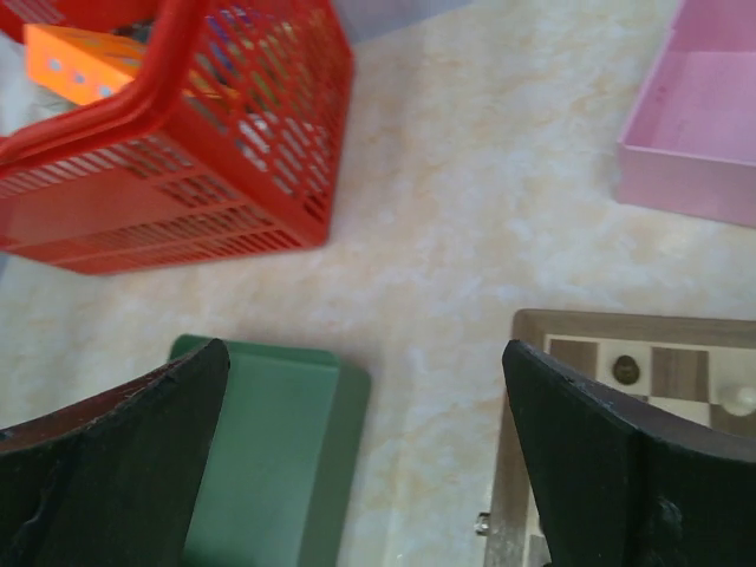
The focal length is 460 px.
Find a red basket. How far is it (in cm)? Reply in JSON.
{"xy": [163, 174], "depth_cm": 33.2}
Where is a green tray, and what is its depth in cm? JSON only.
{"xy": [279, 469], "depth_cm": 39.3}
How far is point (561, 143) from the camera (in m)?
0.393
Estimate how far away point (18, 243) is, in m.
0.500
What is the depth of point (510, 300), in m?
0.361
